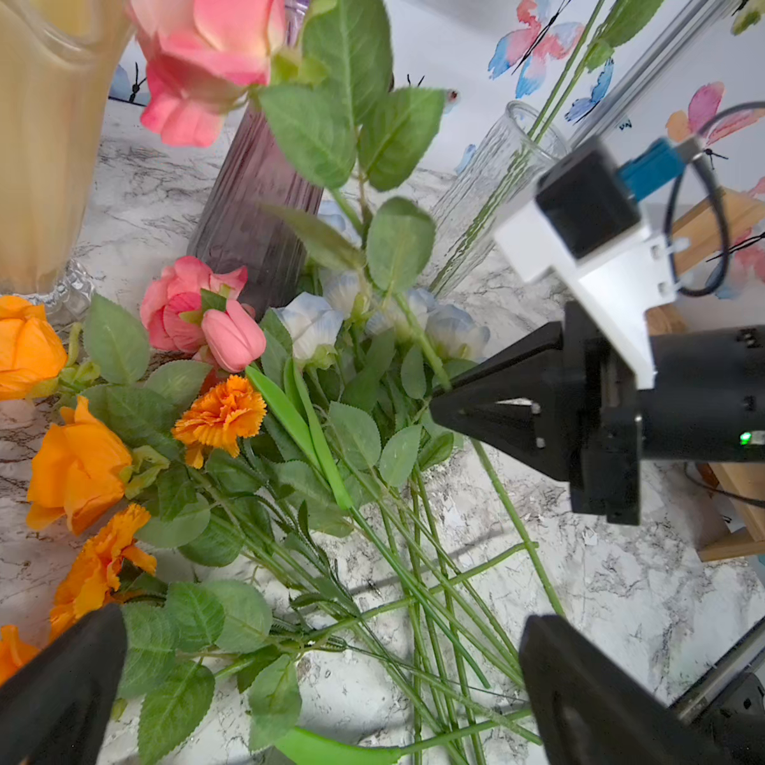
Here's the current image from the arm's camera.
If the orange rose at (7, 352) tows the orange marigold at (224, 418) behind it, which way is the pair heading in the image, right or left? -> left
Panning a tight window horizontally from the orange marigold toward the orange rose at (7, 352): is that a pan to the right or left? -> left
